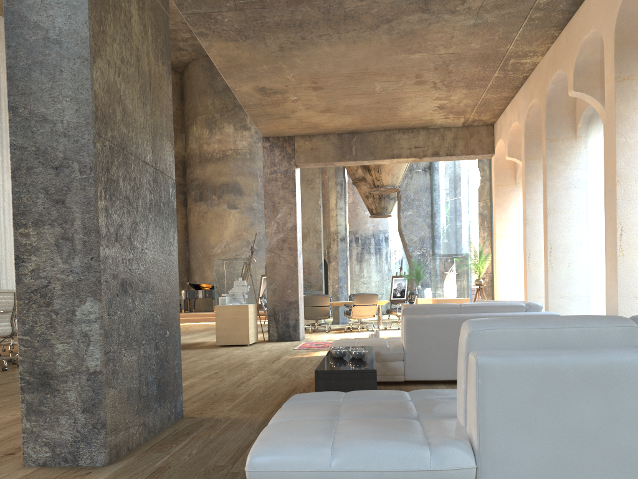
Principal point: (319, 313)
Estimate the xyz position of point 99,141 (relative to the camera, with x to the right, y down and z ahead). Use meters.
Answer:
(-1.08, -0.85, 2.71)

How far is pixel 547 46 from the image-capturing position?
682cm

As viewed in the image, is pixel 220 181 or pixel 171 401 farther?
pixel 220 181

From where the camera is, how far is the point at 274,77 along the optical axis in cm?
754

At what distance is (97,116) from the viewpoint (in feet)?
8.83

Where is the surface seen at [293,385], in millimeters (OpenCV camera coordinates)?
(-239, 665, 5056)

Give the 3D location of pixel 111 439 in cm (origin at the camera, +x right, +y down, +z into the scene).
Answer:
(-104, 63, 275)

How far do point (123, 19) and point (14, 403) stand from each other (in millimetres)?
3172

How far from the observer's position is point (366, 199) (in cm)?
1925

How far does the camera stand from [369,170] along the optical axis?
14486mm

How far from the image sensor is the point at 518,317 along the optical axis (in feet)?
5.80

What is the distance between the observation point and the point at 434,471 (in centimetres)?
159

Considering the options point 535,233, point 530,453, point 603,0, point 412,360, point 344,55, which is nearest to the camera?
point 530,453

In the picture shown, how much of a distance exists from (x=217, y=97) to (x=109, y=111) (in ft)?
75.3

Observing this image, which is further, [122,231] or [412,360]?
[412,360]

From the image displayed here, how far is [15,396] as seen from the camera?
4861 millimetres

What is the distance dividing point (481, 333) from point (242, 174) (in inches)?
923

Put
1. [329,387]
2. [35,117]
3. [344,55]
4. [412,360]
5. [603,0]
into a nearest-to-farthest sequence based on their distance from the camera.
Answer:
[35,117], [329,387], [412,360], [603,0], [344,55]

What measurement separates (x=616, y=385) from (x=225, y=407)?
3030 mm

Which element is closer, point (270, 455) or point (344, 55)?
point (270, 455)

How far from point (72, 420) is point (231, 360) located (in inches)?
184

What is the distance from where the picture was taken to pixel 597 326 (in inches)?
65.7

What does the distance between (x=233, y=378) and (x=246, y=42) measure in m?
3.97
